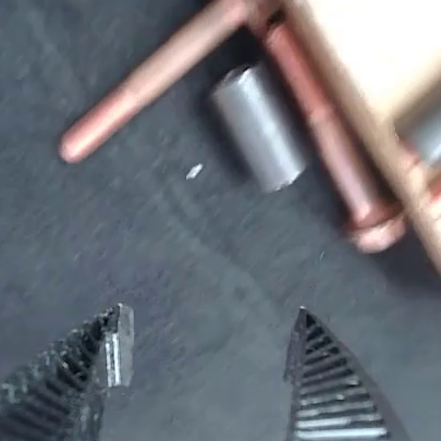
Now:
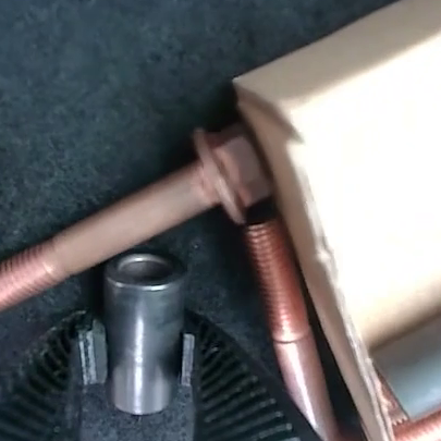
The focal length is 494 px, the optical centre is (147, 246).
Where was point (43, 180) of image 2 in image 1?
[108, 28]
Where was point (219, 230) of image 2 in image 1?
[251, 44]
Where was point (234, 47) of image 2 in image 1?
out of view
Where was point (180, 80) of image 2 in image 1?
out of view
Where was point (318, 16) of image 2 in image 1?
out of view
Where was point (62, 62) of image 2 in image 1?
out of view
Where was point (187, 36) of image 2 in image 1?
out of view
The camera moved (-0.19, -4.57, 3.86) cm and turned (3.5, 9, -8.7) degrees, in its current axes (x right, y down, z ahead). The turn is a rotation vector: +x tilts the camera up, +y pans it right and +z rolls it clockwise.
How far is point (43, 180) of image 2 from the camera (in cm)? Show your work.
Same point in image 1: (108, 28)
Lens distortion: small
With the camera's turn undone = (108, 28) rotated by (-3.5, -9, 8.7) degrees = (62, 50)
Disparity in y = 50 - 180 = -130 px
Pixels from centre = 50 - 246 = -196 px
Depth = (focal length · move down - pixels from centre · move ahead) / disparity = (494 · (-4.57) - (-196) · 3.86) / (-130) = (-2257.58 - (-756.56)) / (-130) = -1501.02 / (-130) = 11.5 cm
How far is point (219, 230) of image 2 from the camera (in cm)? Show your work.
Same point in image 1: (251, 44)
Lens distortion: small
With the camera's turn undone = (251, 44) rotated by (-3.5, -9, 8.7) degrees = (196, 94)
Disparity in y = 94 - 230 = -136 px
Pixels from centre = 94 - 246 = -152 px
Depth = (focal length · move down - pixels from centre · move ahead) / disparity = (494 · (-4.57) - (-152) · 3.86) / (-136) = (-2257.58 - (-586.72)) / (-136) = -1670.86 / (-136) = 12.3 cm
